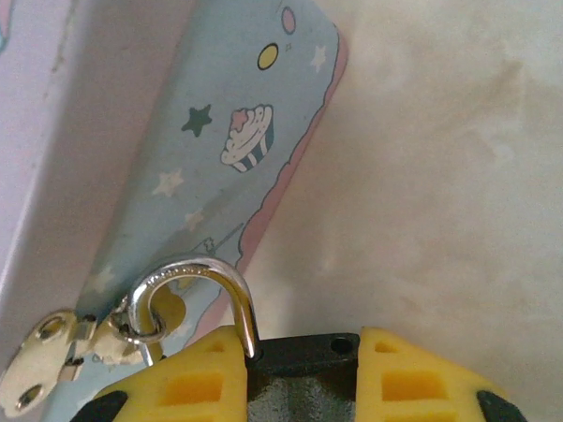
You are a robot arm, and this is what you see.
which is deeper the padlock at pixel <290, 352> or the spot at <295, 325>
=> spot at <295, 325>
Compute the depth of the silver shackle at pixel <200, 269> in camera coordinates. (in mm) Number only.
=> 81
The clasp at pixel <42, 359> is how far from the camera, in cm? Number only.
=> 6.8
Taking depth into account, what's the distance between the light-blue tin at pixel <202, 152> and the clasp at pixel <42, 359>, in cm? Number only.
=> 5.0
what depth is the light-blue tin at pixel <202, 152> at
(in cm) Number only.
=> 7.7
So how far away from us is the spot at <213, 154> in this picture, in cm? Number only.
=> 7.9
